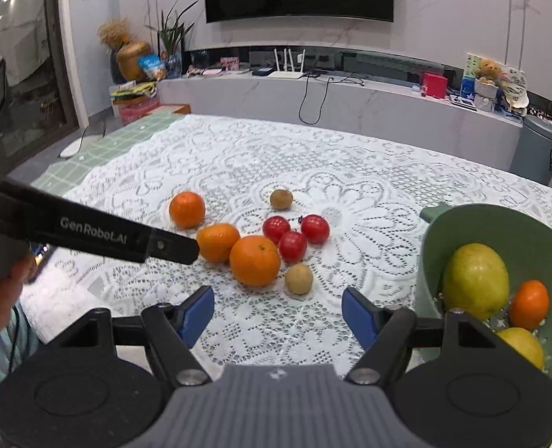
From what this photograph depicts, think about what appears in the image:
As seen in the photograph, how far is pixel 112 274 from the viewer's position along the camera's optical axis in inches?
11.21

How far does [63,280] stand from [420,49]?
1.853 m

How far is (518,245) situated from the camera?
0.713 feet

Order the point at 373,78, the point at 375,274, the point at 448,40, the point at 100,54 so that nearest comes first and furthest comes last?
1. the point at 375,274
2. the point at 448,40
3. the point at 373,78
4. the point at 100,54

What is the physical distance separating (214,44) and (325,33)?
833 millimetres

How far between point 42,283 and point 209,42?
2.112m

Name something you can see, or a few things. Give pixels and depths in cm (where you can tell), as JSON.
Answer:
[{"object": "green bowl", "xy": [432, 272], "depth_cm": 22.6}, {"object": "lace-covered desk", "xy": [244, 154]}, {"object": "big yellow-green fruit", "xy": [475, 281], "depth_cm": 19.5}, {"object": "small brown fruit", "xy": [299, 278], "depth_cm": 25.5}]

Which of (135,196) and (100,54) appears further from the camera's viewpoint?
(100,54)

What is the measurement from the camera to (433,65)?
1379mm

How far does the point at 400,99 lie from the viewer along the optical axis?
1.345 metres

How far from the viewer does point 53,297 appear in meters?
0.255

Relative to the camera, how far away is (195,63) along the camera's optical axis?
2.033 metres

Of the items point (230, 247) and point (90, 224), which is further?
point (230, 247)

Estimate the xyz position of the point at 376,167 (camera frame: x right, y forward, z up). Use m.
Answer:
(0.164, 0.455, 0.092)

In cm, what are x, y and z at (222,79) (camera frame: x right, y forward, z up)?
(-34.1, 169.6, 92.1)

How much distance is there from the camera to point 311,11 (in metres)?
1.375

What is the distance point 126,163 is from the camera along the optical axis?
0.501 meters

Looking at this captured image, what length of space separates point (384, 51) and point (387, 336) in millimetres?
1817
